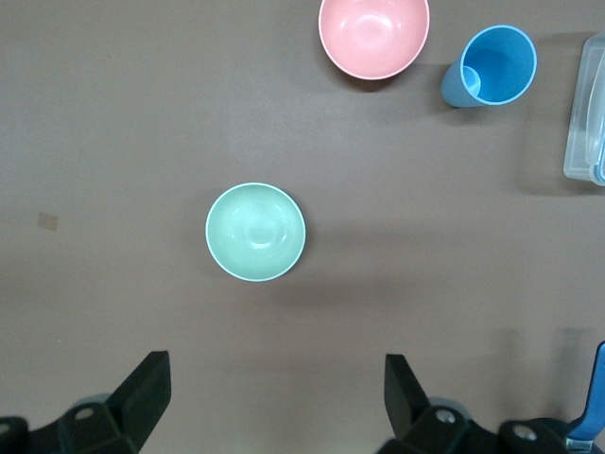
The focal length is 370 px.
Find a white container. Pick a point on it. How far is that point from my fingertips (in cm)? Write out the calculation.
Where the fingertips would meet: at (280, 361), depth ≈ 16.4 cm
White container: at (584, 160), depth ≈ 48.6 cm
Ahead = object depth - fingertip depth = 48.6 - 16.4 = 32.2 cm
Right of the fingertips ≈ 38.6 cm
Down from the fingertips ≈ -15.1 cm
Distance = √(ahead² + right² + down²) = √(32.2² + 38.6² + (-15.1)²) = 52.5 cm
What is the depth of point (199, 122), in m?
0.522
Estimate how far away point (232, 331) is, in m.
0.574
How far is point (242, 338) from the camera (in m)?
0.576
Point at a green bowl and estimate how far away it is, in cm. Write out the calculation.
Location: (255, 224)
Opposite edges: (205, 232), (304, 232)
Span in pixels = 304 - 205 = 99 px
Physical span ≈ 13.6 cm
Depth = focal length · physical span / span in pixels = 370 · 13.6 / 99 = 50.8 cm
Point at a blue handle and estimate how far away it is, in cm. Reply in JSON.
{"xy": [591, 423], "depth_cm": 49.4}
